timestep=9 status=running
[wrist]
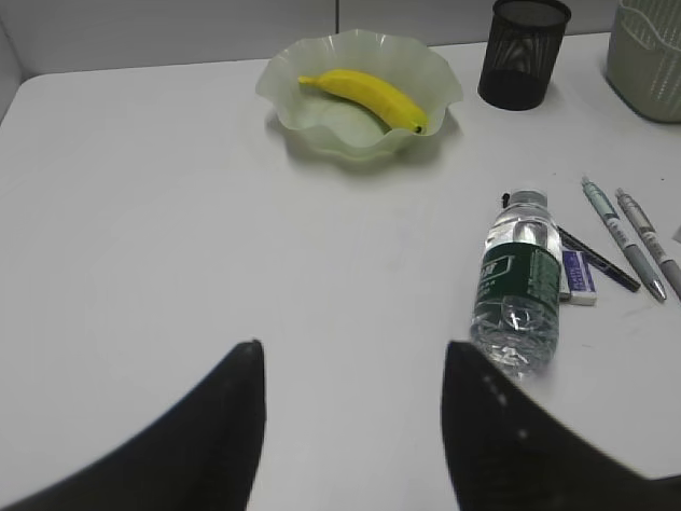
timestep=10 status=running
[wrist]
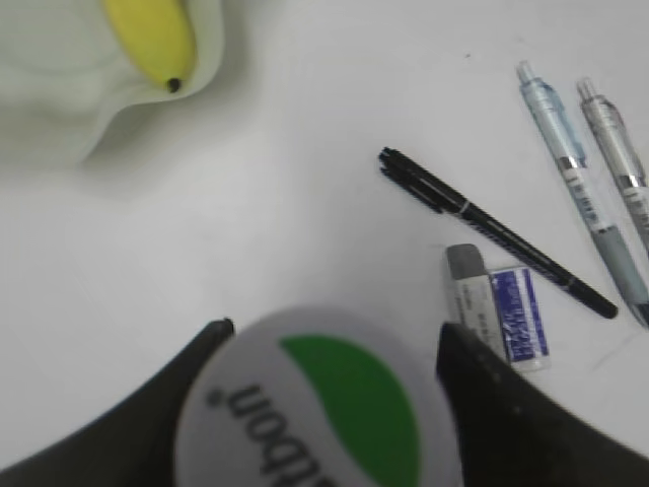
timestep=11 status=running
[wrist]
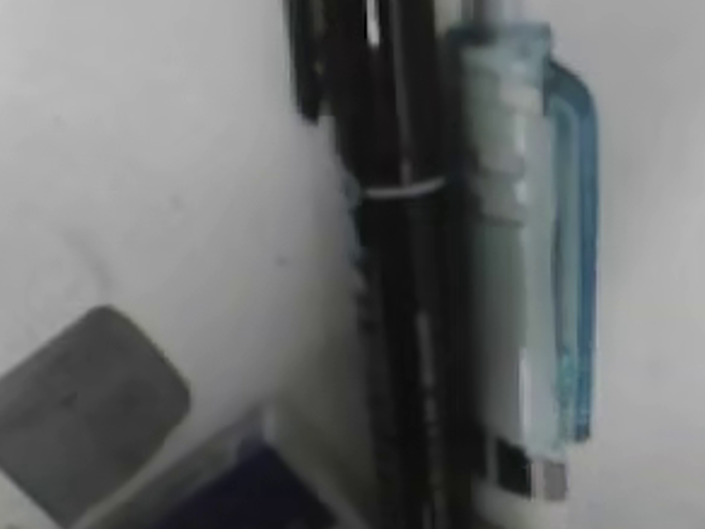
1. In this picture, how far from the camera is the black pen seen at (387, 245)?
It's 11.6cm away.
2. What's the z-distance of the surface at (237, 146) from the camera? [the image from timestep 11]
Roughly 12.5cm.
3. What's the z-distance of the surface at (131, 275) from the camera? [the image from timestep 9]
It's roughly 45.1cm from the lens.
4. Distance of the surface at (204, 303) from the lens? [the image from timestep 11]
The depth is 12.9cm.
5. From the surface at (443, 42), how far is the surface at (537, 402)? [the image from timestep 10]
Around 22.0cm, point to point.
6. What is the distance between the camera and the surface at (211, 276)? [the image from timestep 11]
That's 12.8cm.
